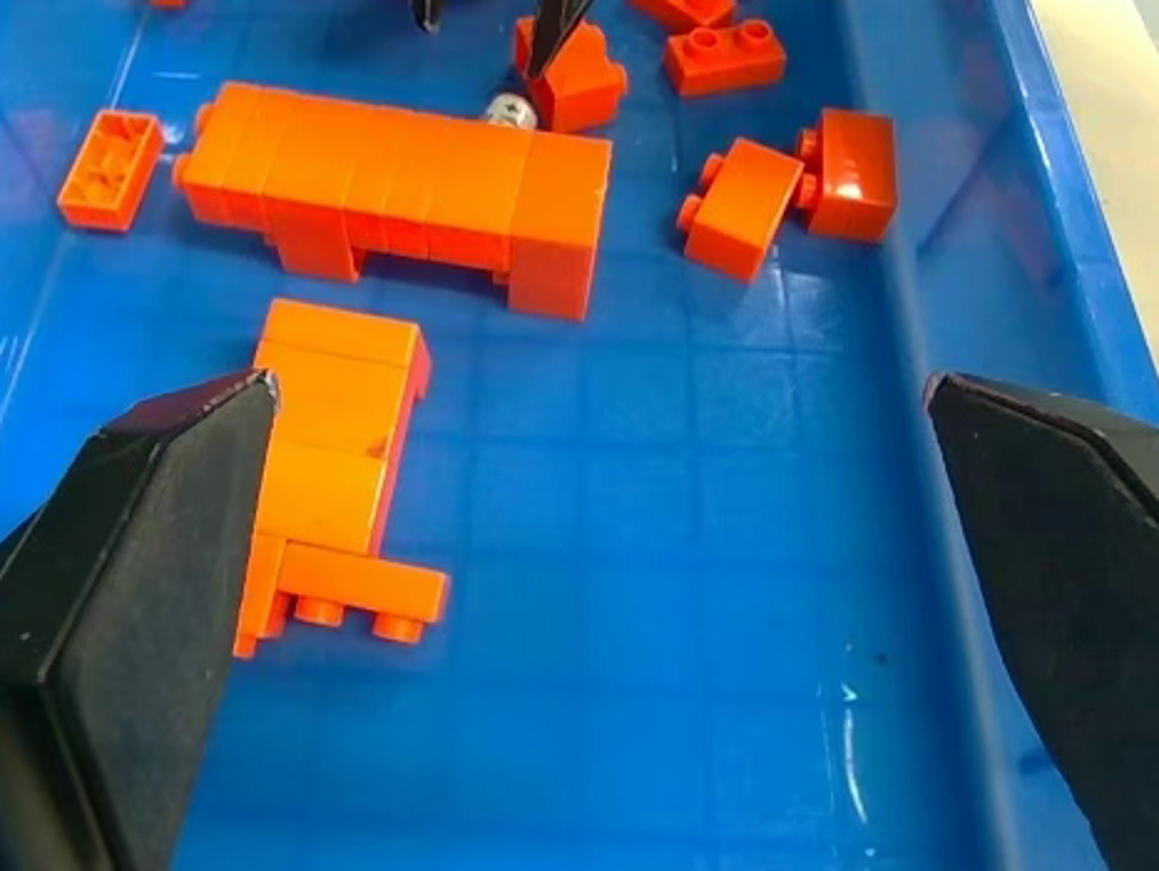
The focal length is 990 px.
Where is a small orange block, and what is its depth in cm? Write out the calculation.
Position in the image: (103, 192)
Edges: (78, 155), (147, 185)
Size in pixels = √((147 - 78)² + (185 - 155)²) = 75 px
Physical size ≈ 1.8 cm
Depth = focal length · physical size / size in pixels = 990 · 1.8 / 75 = 23.8 cm
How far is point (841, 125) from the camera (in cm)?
23.9
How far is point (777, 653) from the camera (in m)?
0.186
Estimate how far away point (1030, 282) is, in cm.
17.6
